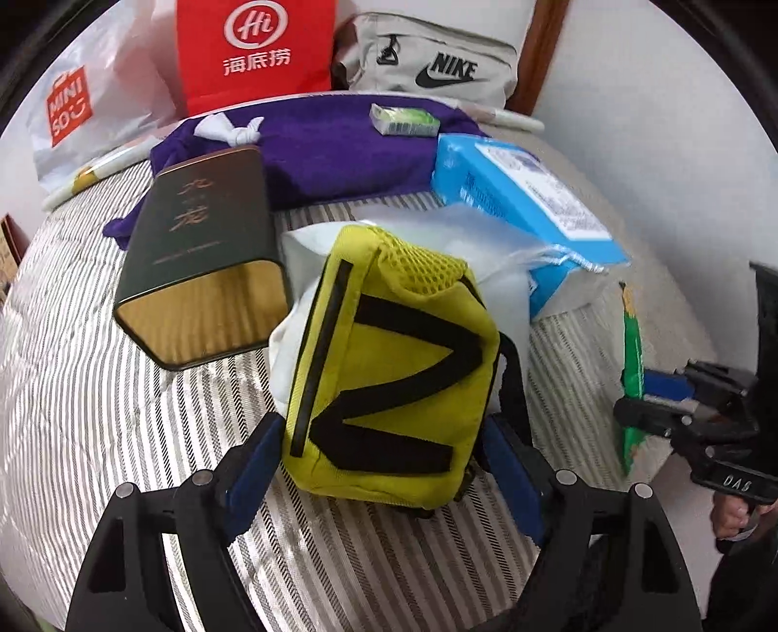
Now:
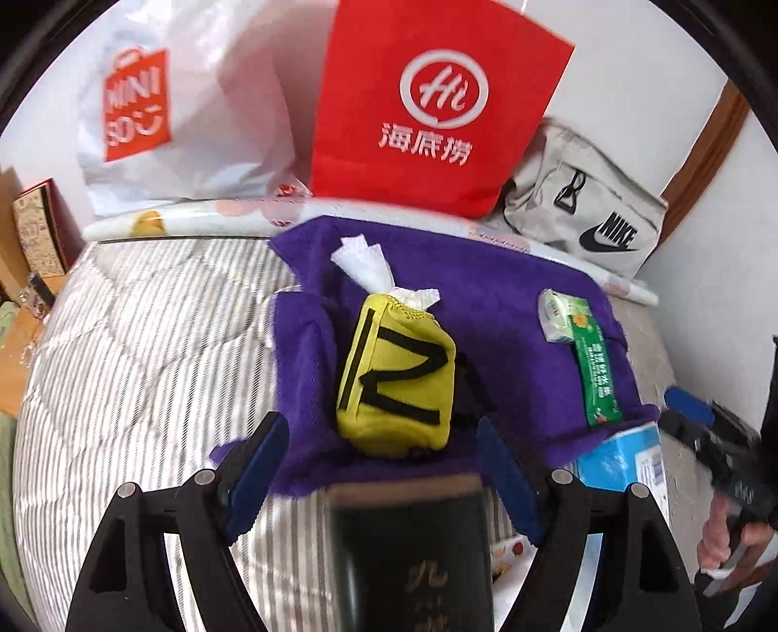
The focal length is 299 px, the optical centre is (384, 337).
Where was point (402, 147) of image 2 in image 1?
[241, 69]
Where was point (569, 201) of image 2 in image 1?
[391, 57]
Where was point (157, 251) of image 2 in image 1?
[91, 192]
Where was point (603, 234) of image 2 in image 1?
[437, 70]
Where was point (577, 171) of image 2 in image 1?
[391, 36]
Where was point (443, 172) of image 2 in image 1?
[277, 74]
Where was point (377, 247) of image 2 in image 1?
[218, 113]
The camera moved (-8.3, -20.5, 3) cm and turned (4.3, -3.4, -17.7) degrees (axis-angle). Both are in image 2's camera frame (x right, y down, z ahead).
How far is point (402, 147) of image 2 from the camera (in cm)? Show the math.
Same point in image 1: (241, 69)
Lens distortion: too large to triangulate
Estimated depth ≈ 26.1 cm
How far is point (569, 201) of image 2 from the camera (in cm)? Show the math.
Same point in image 1: (391, 57)
Lens distortion: too large to triangulate
Estimated depth ≈ 30.3 cm
